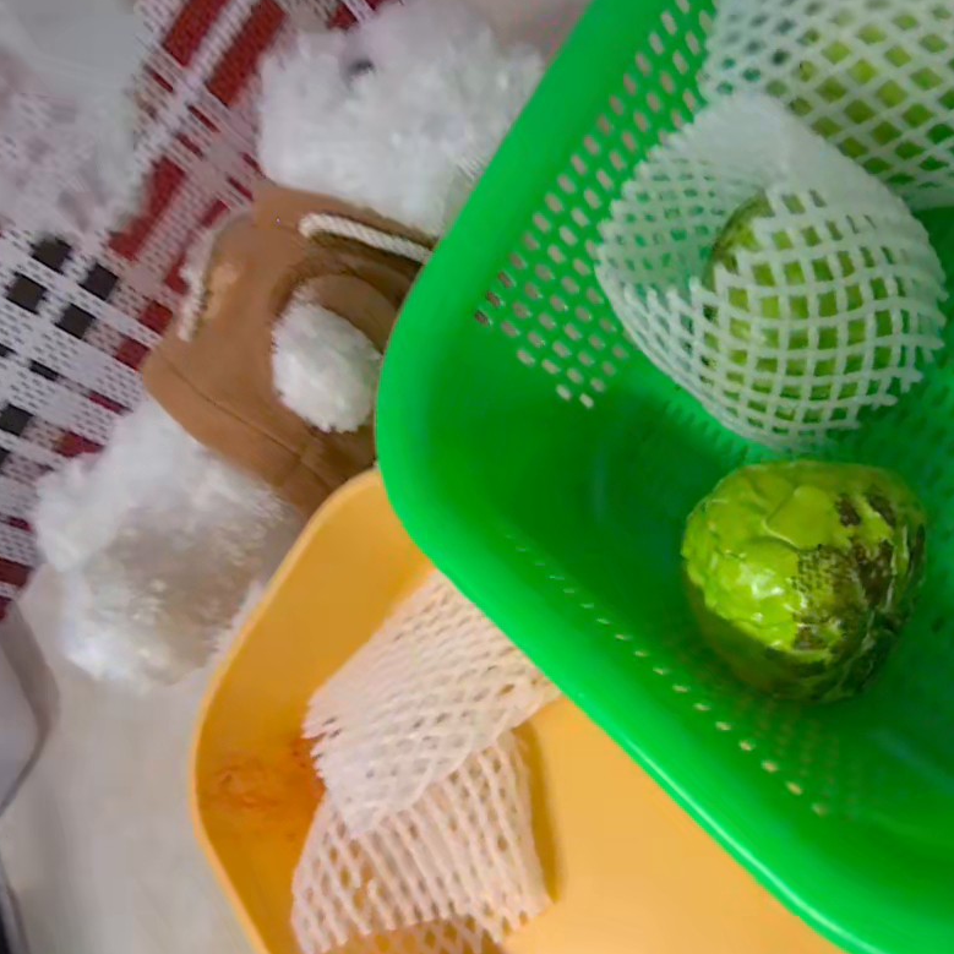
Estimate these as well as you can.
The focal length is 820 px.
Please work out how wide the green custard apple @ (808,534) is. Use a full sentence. In reality, the green custard apple @ (808,534) is 6.1 cm wide.
